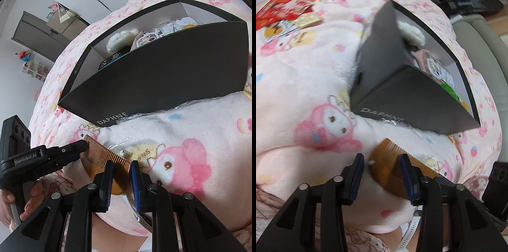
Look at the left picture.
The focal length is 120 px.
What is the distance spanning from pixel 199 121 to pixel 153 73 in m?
0.076

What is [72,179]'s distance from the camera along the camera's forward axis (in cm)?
20.5

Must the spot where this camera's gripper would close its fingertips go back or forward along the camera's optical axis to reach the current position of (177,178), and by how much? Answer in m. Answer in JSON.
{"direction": "back", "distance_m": 0.038}

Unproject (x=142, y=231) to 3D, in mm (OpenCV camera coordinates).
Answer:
(23, 133, 107)

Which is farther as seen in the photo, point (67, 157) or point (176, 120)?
point (67, 157)

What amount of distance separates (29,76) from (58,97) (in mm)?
2400

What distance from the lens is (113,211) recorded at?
13.2cm

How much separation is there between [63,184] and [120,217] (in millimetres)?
139

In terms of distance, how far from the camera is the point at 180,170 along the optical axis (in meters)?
0.090

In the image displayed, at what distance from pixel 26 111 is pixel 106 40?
2.378 m

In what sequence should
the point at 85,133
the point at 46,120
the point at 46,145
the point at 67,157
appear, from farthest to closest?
the point at 46,120
the point at 46,145
the point at 85,133
the point at 67,157

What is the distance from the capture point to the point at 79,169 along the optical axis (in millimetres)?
196

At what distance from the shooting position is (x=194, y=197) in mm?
62

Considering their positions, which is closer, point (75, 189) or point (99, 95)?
point (99, 95)

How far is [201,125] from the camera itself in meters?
0.112

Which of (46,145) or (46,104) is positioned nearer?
(46,145)

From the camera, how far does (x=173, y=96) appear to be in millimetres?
154

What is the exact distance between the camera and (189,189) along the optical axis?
0.261 feet

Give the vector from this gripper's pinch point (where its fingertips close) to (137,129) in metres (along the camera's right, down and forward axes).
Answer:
(0.020, -0.038, 0.054)

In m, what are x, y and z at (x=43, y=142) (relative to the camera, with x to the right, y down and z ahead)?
(-0.372, 0.071, 0.443)

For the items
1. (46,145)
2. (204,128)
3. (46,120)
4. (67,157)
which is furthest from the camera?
(46,120)

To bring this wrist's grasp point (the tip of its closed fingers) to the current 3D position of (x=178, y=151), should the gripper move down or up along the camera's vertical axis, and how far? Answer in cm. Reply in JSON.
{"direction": "up", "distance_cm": 2.1}

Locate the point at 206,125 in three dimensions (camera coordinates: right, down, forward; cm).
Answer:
(8.7, -0.2, 10.7)

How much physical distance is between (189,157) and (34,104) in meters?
2.671

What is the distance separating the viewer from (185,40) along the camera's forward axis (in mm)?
79

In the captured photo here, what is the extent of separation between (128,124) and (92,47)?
0.276m

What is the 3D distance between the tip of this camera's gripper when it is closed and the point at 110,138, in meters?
0.097
